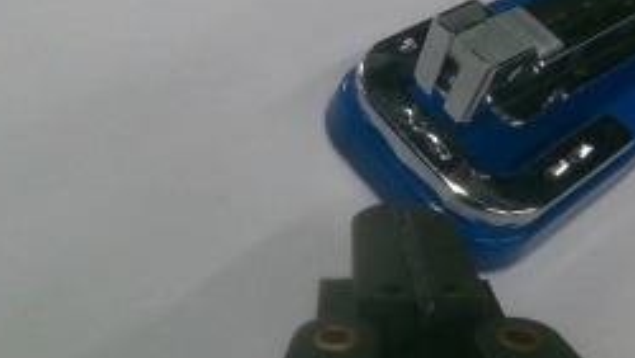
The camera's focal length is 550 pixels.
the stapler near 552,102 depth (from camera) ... 11 cm.
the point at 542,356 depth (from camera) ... 6 cm.
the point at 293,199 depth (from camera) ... 12 cm.
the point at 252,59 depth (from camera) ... 14 cm.
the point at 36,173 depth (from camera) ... 12 cm.
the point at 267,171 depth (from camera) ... 12 cm.
